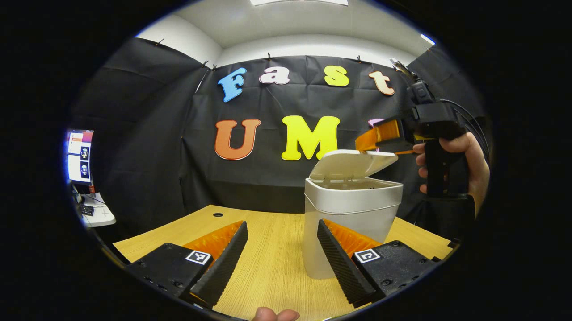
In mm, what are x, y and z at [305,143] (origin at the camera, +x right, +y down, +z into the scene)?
(116, -124, 757)

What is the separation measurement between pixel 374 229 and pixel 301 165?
0.568 meters

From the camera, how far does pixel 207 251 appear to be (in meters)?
0.075

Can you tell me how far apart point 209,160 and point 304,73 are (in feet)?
2.927

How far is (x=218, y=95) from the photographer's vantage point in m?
0.834

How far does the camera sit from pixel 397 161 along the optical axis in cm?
68.3

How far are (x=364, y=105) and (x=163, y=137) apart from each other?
48.95 inches

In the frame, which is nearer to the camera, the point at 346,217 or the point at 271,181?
the point at 346,217

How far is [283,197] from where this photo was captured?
2.390ft

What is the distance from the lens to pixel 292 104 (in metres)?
0.789

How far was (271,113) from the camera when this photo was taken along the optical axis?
799 millimetres

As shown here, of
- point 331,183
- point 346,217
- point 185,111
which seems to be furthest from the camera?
point 185,111

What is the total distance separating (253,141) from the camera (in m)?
0.792

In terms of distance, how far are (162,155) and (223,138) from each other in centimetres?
40.6

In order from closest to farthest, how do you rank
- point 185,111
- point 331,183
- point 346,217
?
1. point 346,217
2. point 331,183
3. point 185,111

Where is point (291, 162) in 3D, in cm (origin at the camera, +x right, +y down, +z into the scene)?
(3.8, -0.9, 75.2)

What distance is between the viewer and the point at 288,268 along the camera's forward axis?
28.5cm

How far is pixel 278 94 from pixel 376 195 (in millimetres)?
847

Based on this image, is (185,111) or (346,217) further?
(185,111)

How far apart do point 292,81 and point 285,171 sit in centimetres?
67.0

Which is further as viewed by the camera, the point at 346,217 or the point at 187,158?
the point at 187,158

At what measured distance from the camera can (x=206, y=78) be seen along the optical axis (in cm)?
80.8

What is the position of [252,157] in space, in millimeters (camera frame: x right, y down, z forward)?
(-173, -43, 775)
